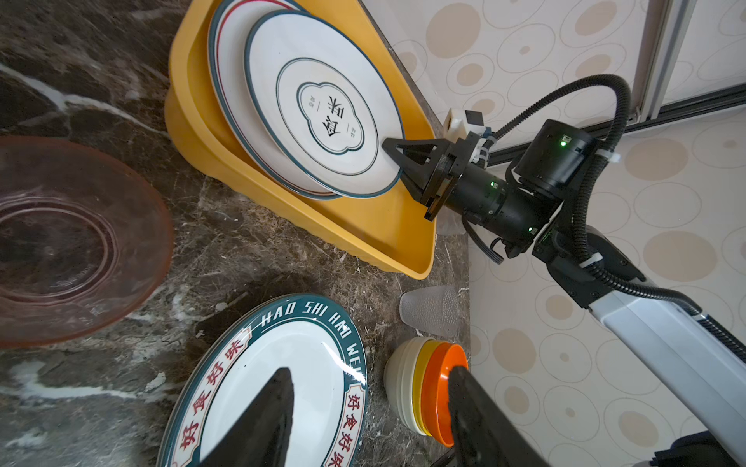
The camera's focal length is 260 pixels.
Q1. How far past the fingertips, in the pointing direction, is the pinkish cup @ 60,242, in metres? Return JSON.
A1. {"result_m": 0.075}

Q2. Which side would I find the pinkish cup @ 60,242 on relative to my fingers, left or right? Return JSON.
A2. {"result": "left"}

